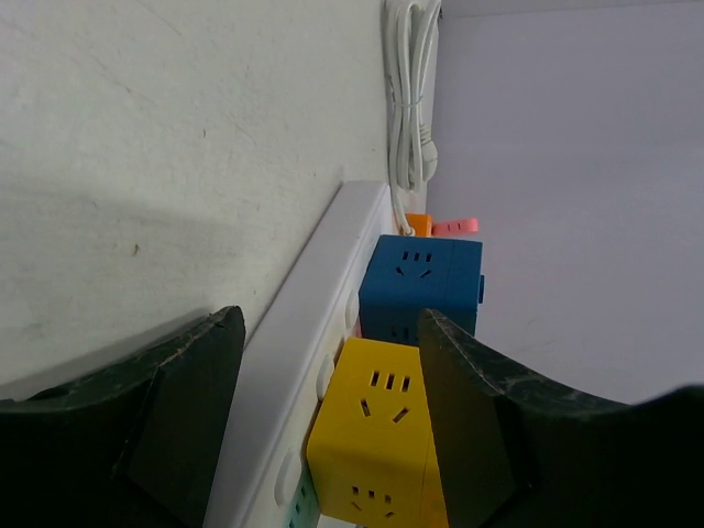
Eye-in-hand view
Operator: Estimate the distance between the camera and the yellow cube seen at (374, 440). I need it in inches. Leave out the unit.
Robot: 6.4
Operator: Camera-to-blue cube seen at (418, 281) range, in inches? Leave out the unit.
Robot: 9.4
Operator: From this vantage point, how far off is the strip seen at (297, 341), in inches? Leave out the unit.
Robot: 6.7
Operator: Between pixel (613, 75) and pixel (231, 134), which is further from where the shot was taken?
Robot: pixel (613, 75)
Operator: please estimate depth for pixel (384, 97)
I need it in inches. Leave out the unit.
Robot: 14.8
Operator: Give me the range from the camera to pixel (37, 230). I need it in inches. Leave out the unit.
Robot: 3.4
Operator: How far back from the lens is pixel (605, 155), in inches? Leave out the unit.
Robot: 28.3
